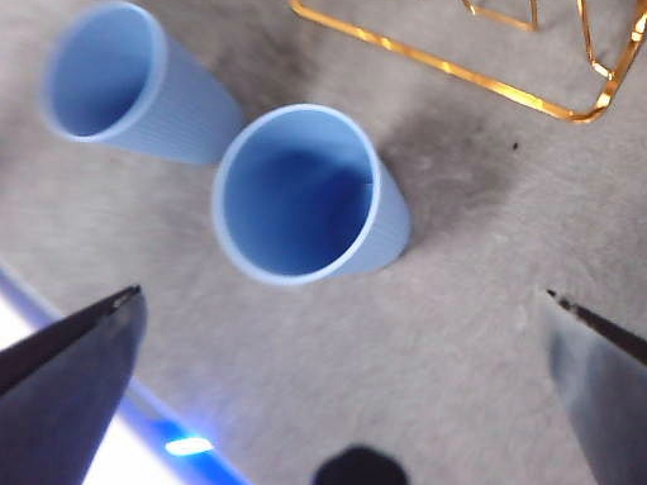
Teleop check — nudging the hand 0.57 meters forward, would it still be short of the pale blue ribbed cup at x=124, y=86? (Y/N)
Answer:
N.
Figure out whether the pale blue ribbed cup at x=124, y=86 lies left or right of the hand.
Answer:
Left.
